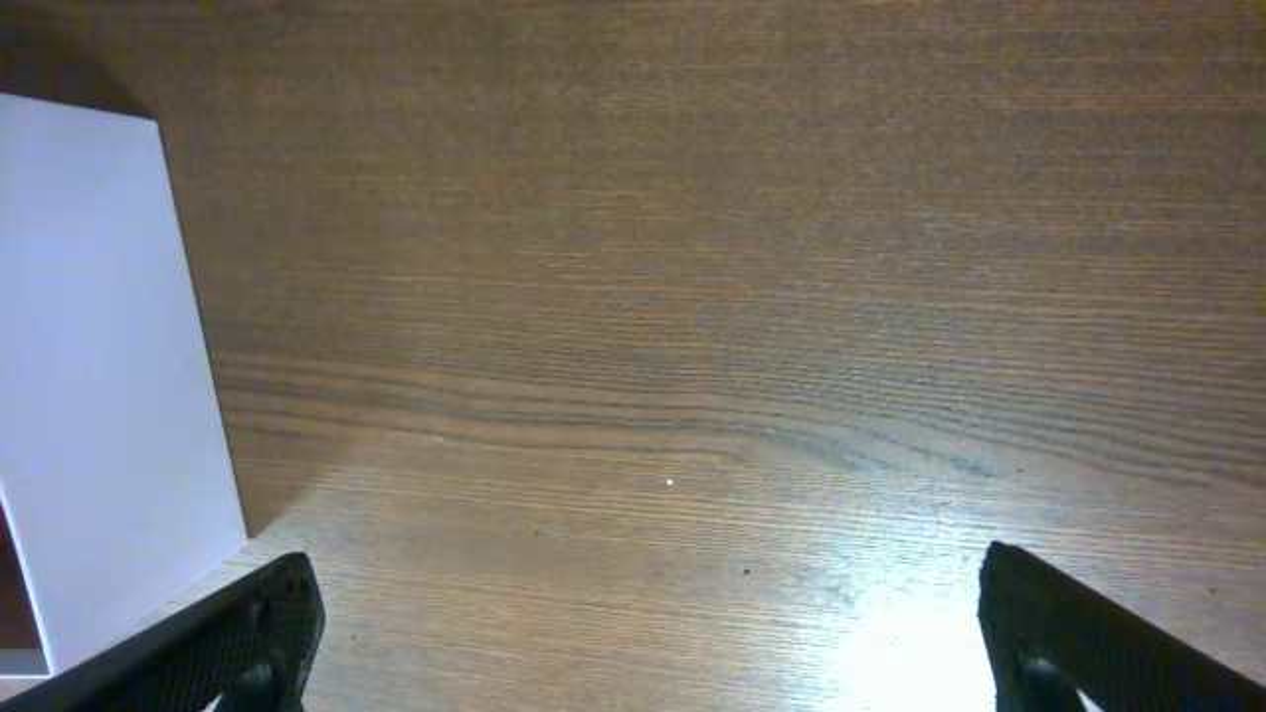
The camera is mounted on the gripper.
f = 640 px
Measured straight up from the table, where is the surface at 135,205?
0.023 m.
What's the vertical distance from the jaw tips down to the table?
0.163 m.
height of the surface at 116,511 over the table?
0.059 m.
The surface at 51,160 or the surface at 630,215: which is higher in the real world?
The surface at 51,160.
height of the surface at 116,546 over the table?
0.062 m.
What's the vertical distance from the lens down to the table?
0.248 m.
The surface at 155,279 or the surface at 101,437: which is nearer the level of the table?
The surface at 155,279.
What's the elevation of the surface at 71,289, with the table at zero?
0.056 m.
